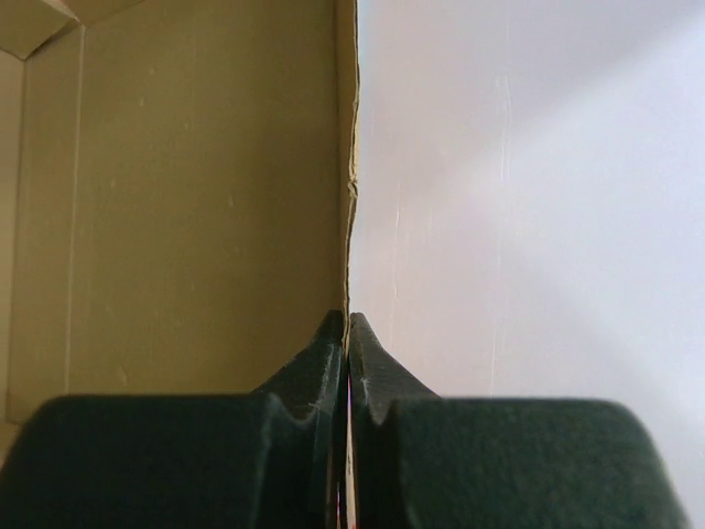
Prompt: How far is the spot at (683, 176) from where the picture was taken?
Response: ~0.478 m

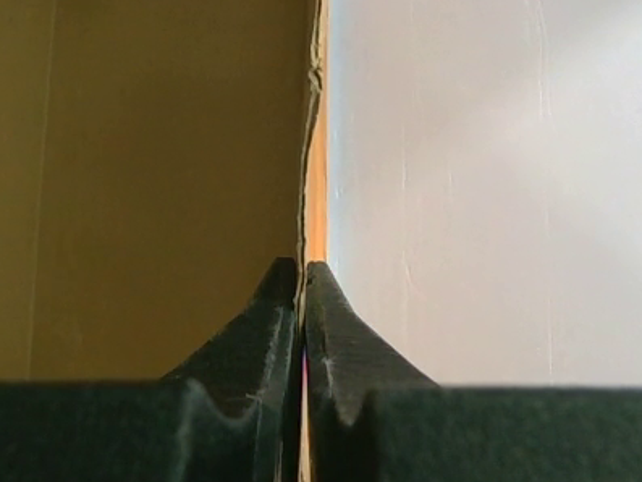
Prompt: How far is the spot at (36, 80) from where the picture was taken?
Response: ~0.307 m

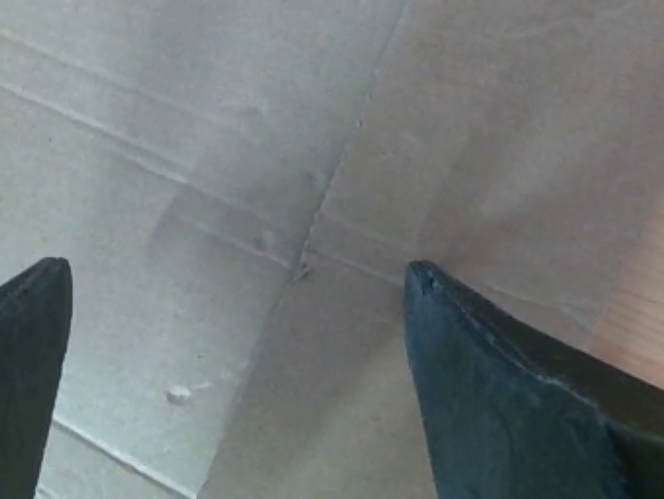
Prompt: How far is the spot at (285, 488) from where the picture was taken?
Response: ~0.176 m

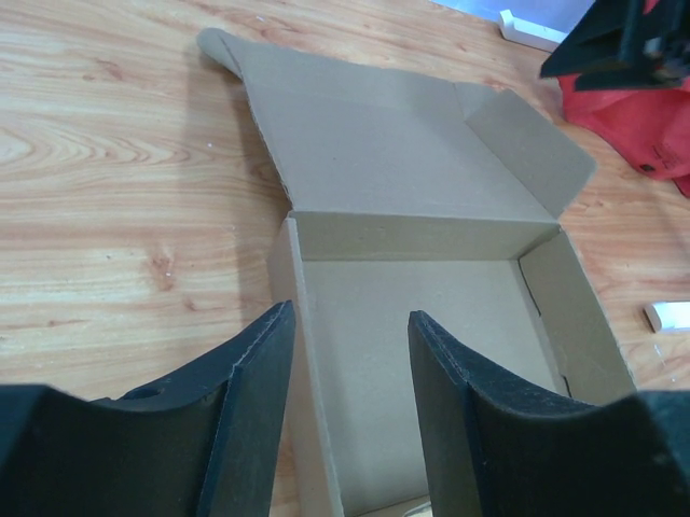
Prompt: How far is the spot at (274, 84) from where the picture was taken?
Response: ~0.372 m

